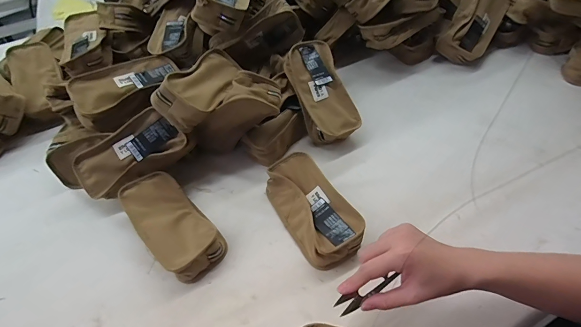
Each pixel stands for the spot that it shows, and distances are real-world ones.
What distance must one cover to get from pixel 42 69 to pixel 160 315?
2.054 ft

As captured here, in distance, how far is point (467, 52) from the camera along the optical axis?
2.385 ft

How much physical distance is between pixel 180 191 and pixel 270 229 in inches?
6.51

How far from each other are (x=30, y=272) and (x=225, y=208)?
11.91 inches

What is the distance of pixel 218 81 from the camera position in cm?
57.6

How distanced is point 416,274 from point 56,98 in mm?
644

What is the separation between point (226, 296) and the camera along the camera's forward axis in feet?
1.486

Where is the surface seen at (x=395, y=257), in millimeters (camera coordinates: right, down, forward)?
(107, 95, 337)

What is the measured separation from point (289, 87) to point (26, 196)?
520 mm

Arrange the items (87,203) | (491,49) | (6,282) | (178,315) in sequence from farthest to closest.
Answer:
1. (491,49)
2. (87,203)
3. (6,282)
4. (178,315)

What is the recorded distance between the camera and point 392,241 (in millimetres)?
357

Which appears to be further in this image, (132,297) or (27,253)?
(27,253)

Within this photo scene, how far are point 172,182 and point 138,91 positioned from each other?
7.08 inches

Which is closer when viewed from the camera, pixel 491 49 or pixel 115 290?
pixel 115 290

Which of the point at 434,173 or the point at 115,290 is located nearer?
the point at 115,290

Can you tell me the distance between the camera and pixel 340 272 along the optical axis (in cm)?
46.0

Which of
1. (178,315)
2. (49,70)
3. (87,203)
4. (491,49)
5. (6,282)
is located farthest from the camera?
(491,49)

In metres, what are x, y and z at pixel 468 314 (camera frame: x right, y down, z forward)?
(0.226, 0.192, 0.422)

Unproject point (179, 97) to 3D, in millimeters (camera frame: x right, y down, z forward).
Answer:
(-165, -99, 496)

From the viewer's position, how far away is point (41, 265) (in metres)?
0.508

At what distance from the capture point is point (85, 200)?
580mm

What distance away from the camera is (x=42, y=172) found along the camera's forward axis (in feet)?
2.105

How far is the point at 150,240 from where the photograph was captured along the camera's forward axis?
47.4cm
